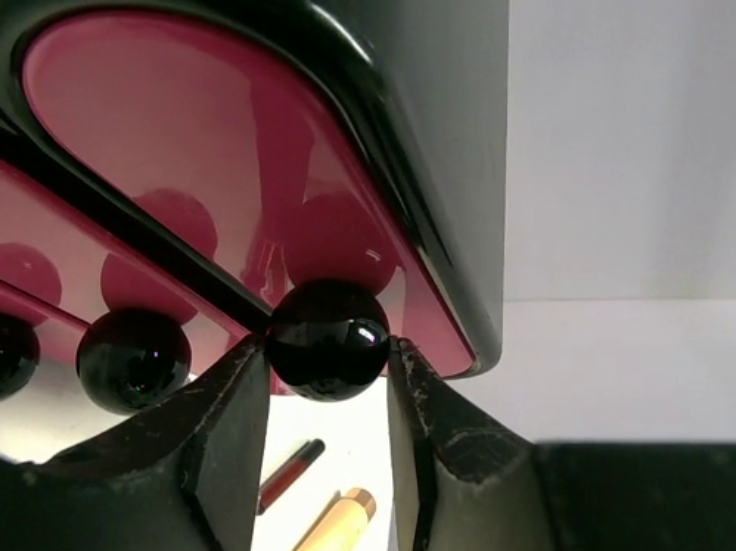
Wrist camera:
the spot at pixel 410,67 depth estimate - 9.9 centimeters
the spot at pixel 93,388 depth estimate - 17.1 centimeters
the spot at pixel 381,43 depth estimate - 8.6 centimeters
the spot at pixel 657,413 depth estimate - 72.5 centimeters
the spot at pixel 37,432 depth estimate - 23.3 centimeters
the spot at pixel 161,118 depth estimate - 9.2 centimeters
